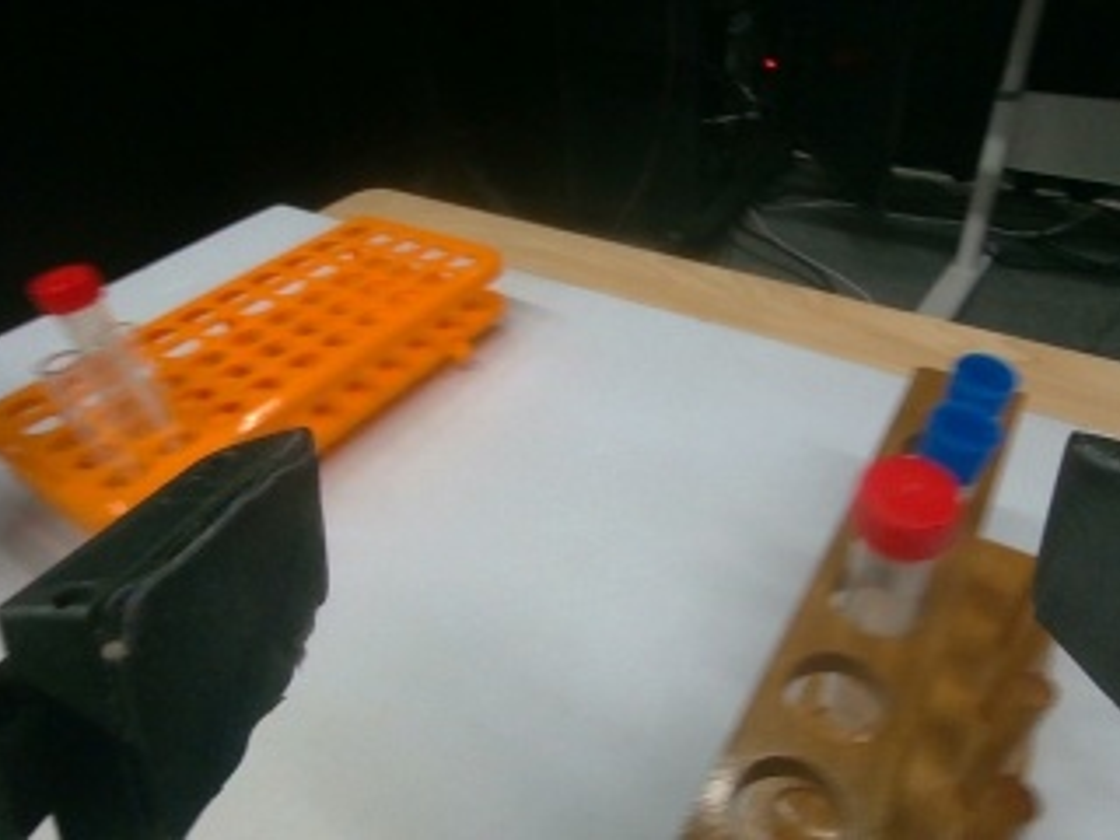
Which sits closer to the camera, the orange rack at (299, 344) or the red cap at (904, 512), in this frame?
the red cap
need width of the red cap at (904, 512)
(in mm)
roughly 20 millimeters
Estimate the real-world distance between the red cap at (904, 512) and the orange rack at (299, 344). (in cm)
roughly 31 centimeters
